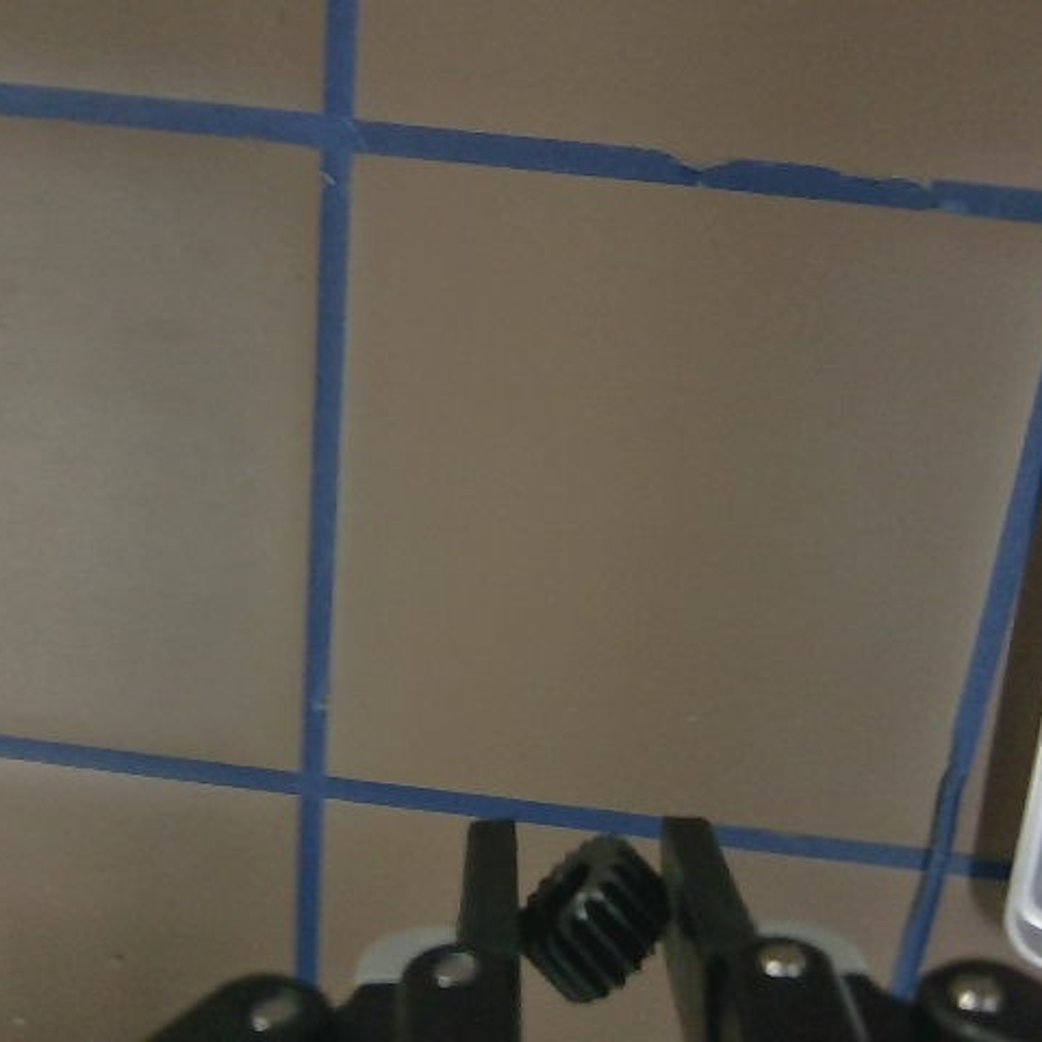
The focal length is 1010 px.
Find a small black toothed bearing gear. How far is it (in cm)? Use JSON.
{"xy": [593, 917], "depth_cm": 14.2}
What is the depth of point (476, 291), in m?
0.336
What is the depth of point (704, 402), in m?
0.341
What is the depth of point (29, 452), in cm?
36.5
